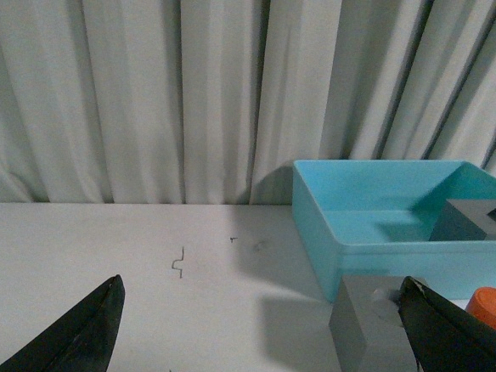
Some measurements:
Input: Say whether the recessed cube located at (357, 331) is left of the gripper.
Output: No
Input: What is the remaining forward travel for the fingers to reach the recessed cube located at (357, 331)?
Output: 13.7 centimeters
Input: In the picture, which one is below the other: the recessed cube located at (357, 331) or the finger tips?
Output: The recessed cube located at (357, 331)
